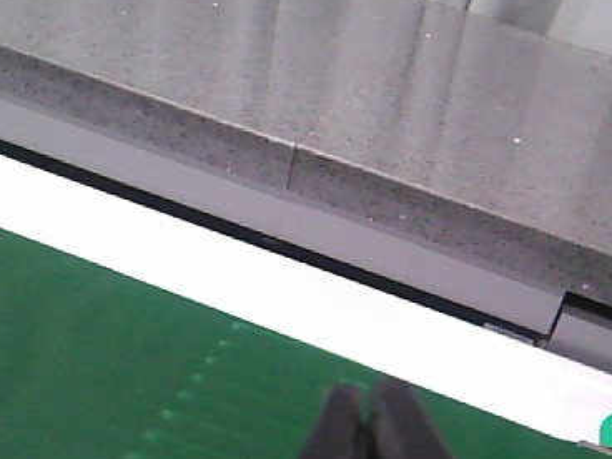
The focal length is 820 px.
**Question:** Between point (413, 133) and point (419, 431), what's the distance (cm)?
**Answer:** 59.1 cm.

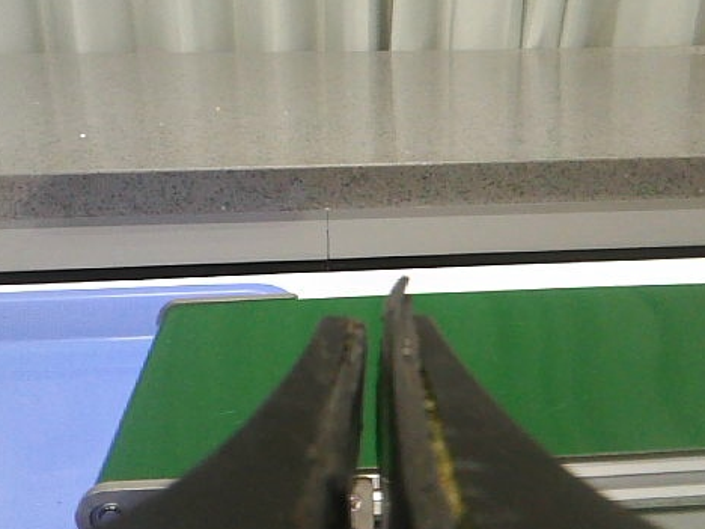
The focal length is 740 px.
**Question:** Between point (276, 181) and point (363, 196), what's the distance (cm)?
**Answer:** 7.3 cm.

